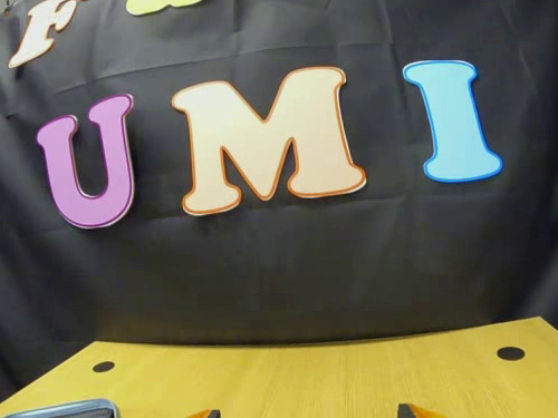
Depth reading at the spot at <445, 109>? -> 27.1 inches
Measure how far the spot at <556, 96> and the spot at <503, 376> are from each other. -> 28.9 inches
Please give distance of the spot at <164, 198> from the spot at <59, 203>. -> 12.1 inches
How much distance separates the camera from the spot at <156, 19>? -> 30.7 inches
